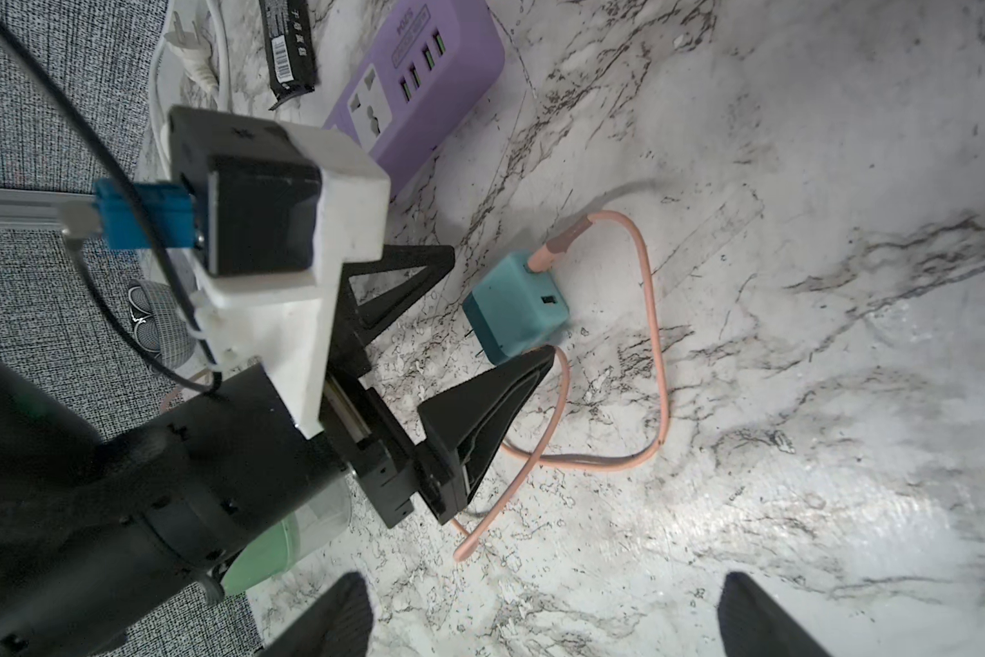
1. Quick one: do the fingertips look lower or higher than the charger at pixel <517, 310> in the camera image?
Lower
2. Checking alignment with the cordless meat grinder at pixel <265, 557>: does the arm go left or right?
Left
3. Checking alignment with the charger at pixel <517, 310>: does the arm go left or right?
Left
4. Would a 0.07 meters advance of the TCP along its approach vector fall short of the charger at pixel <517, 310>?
Yes
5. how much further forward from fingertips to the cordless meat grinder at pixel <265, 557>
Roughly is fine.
0.20 meters
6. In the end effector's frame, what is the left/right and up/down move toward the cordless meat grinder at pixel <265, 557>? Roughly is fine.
Left by 0.25 meters, down by 0.23 meters
